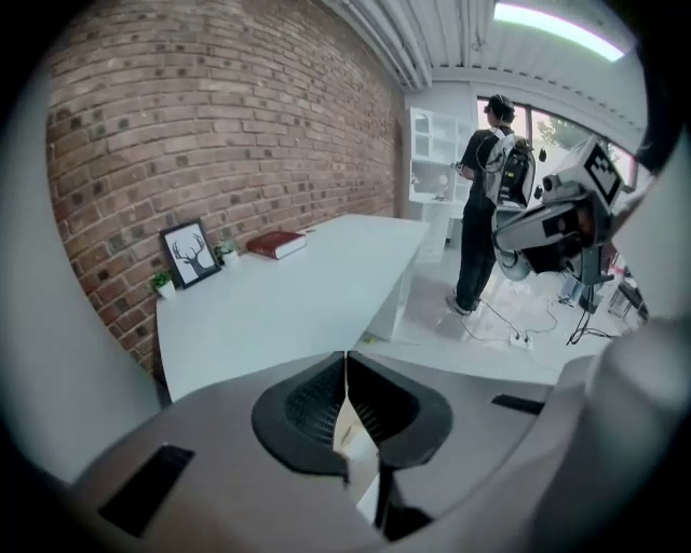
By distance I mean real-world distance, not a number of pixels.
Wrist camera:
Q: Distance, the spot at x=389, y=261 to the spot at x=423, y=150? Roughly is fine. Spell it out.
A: two hundred four centimetres
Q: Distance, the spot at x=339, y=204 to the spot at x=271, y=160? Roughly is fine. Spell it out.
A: fifty-nine centimetres
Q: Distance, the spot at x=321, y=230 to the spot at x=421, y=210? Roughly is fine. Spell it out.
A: one hundred forty centimetres
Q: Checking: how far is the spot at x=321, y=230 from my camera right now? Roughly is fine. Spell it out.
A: eighty-four centimetres
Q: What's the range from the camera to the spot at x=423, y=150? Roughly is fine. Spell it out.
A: one hundred sixty-one centimetres
